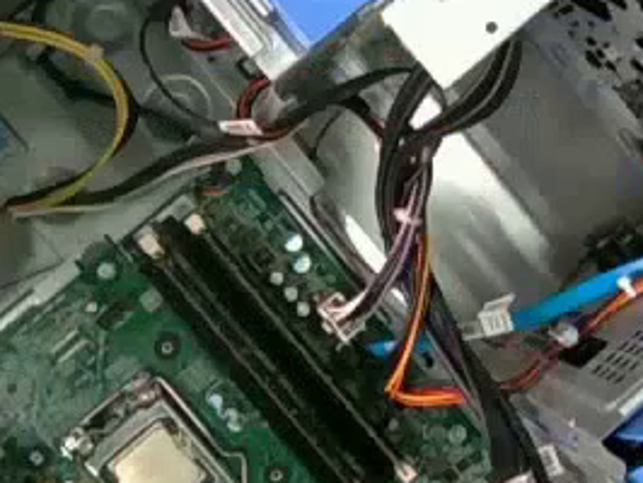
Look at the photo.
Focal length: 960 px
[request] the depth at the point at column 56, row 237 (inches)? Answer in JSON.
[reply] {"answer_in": 16.9}
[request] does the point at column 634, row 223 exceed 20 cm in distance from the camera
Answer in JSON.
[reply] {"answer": true}
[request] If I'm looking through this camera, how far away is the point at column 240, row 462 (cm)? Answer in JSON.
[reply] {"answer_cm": 43.2}
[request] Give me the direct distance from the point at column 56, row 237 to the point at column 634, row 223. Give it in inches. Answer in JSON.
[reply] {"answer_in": 10.9}
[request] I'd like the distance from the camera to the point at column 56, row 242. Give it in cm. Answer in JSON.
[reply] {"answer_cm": 42.8}
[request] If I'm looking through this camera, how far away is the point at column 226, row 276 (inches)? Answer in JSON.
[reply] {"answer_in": 16.7}
